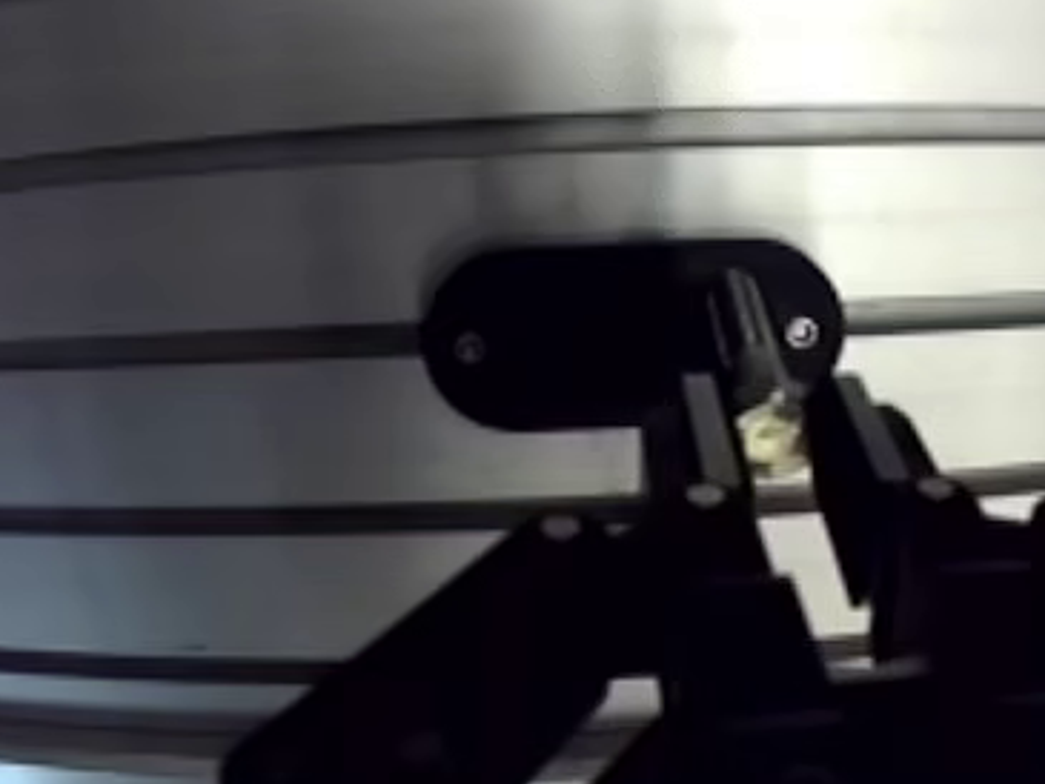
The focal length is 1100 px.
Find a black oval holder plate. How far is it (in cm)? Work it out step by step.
Pixel: (568, 324)
Edges: (422, 344), (843, 323)
Span in pixels = √((843 − 422)² + (344 − 323)²) = 422 px
Real span ≈ 10.4 cm
Depth = focal length × real span / span in pixels = 1100 × 10.4 / 422 = 27.1 cm
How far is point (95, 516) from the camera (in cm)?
29.2
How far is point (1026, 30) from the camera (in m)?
0.259
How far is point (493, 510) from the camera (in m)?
0.293
